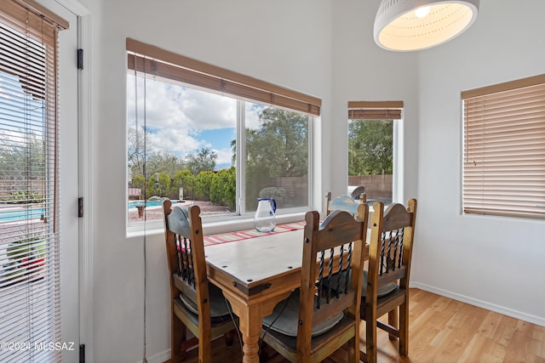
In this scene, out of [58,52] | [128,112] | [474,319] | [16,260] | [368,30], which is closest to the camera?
[16,260]

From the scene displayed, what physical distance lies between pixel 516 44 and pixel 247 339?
3002 millimetres

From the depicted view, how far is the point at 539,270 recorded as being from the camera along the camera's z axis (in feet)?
6.70

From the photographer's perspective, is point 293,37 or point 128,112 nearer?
point 128,112

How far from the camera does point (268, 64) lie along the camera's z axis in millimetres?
2168

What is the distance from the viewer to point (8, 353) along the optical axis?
1003mm

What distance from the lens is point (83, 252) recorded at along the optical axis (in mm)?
1304

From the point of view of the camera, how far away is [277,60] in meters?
2.23

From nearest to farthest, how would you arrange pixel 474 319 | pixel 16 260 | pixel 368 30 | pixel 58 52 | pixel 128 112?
pixel 16 260
pixel 58 52
pixel 128 112
pixel 474 319
pixel 368 30

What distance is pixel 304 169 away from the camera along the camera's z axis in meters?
2.65

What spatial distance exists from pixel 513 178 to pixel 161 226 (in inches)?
113

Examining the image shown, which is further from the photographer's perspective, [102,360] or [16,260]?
[102,360]

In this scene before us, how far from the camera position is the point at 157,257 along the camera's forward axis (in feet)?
5.17

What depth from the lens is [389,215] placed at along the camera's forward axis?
1.35m

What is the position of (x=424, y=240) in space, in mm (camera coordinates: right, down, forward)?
(1606, 621, 2674)

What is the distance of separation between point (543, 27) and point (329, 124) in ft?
5.88

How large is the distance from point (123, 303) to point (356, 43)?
10.0 ft

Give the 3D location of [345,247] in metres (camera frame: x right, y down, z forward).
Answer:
(0.43, 0.40, 1.51)

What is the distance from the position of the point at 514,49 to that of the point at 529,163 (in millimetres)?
967

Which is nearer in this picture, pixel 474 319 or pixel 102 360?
pixel 102 360

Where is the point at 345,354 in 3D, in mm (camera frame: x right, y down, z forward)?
(486, 1160, 1689)

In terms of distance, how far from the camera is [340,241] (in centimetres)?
106

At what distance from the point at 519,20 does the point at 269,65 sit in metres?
2.11
